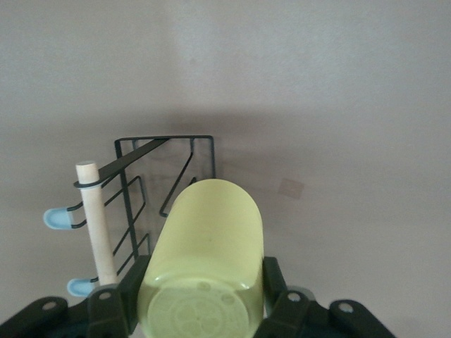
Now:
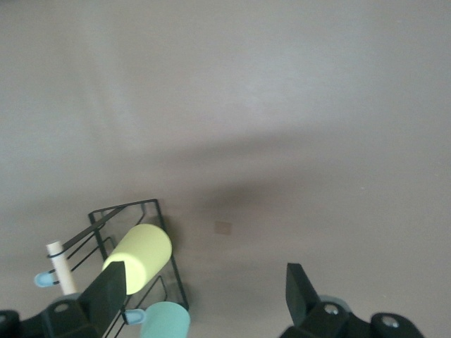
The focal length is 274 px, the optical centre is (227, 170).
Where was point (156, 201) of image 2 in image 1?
[210, 138]
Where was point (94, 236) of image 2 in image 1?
[118, 175]
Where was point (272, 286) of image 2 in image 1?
[334, 269]
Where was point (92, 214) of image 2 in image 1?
[119, 142]
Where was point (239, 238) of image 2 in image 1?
[310, 205]
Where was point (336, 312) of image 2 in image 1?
on the gripper
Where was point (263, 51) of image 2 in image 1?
out of view
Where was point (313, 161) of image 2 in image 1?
[440, 119]
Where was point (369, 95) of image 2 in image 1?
out of view
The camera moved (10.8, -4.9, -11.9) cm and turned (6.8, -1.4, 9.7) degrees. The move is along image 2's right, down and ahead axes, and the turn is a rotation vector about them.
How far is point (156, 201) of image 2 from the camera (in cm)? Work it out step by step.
Match in image 1: (210, 138)
Lens distortion: small
Without the rotation = (210, 138) rotated by (-6.8, 1.4, -9.7) degrees = (214, 173)
Disparity in x = 214 - 156 = 58 px
Pixels from centre = 214 - 227 = -13 px
Depth = (focal length * move right - pixels from centre * move ahead) / disparity = (274 * 10.8 - (-13) * (-11.9)) / 58 = (2959.2 - 154.7) / 58 = 2804.5 / 58 = 48.4 cm
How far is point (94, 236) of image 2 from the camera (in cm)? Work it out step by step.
Match in image 1: (118, 175)
Lens distortion: small
Without the rotation = (118, 175) rotated by (-6.8, 1.4, -9.7) degrees = (129, 225)
Disparity in x = 129 - 94 = 35 px
Pixels from centre = 129 - 227 = -98 px
Depth = (focal length * move right - pixels from centre * move ahead) / disparity = (274 * 10.8 - (-98) * (-11.9)) / 35 = (2959.2 - 1166.2) / 35 = 1793 / 35 = 51.2 cm
